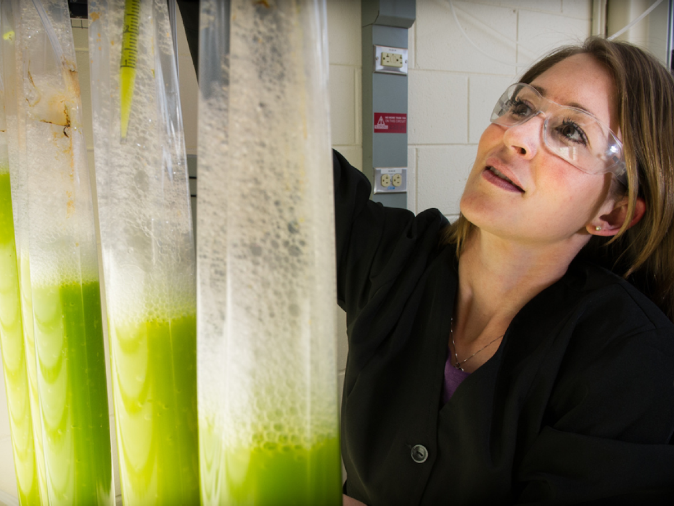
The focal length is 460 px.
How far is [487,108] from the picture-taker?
179 cm

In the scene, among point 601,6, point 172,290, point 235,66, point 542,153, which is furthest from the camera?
point 601,6

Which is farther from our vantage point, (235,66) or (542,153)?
(542,153)

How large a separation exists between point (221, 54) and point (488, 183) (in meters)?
0.67

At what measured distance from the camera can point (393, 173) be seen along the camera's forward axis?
1557mm

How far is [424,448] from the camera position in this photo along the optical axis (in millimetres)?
843

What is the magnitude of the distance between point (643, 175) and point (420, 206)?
34.2 inches

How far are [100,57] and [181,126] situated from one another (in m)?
0.07

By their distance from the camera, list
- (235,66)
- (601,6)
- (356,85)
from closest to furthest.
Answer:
(235,66), (356,85), (601,6)

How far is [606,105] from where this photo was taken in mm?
844

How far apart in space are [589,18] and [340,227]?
1.64m

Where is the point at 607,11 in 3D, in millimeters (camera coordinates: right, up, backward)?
(1125, 1004, -1931)

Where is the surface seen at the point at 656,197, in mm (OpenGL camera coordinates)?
(607, 105, -881)

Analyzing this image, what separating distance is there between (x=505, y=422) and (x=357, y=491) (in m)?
0.41

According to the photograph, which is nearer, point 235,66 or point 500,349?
point 235,66

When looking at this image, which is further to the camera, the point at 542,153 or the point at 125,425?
the point at 542,153

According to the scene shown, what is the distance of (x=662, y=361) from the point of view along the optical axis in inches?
29.7

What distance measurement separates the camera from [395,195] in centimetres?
159

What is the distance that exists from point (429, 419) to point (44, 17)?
808 mm

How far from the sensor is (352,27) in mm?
1482

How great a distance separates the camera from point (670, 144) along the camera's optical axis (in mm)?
881

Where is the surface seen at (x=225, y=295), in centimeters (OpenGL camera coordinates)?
(-7, -3, -28)

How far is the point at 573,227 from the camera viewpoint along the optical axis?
2.94 feet
